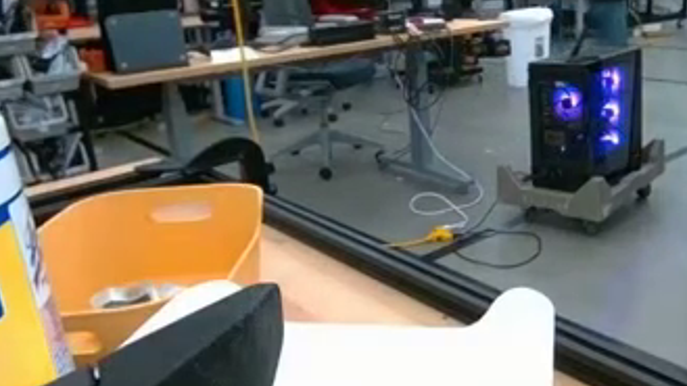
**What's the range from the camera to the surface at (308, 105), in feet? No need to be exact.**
15 ft

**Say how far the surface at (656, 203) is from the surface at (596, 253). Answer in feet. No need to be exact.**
2 ft

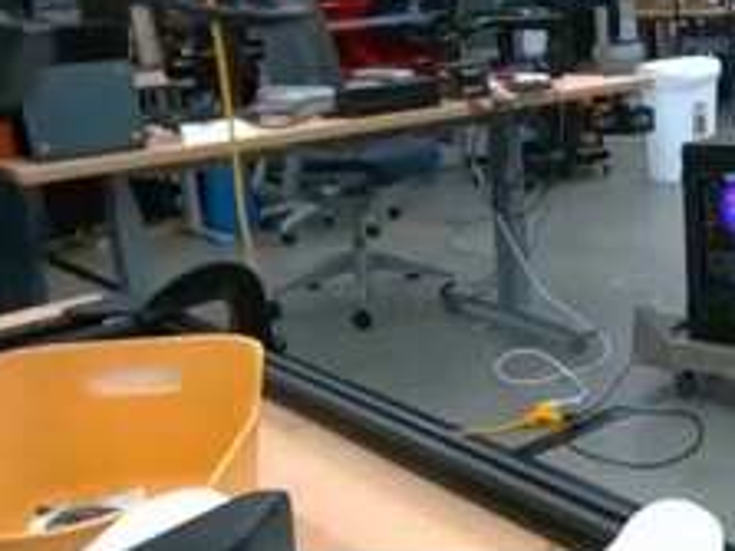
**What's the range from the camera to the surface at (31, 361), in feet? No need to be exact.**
2 ft

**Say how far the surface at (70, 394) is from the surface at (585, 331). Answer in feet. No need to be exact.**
9 ft

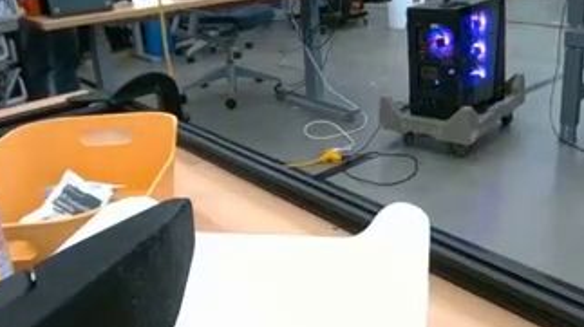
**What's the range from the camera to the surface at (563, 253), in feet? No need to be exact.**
6 ft

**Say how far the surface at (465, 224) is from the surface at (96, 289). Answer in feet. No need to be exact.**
7 ft

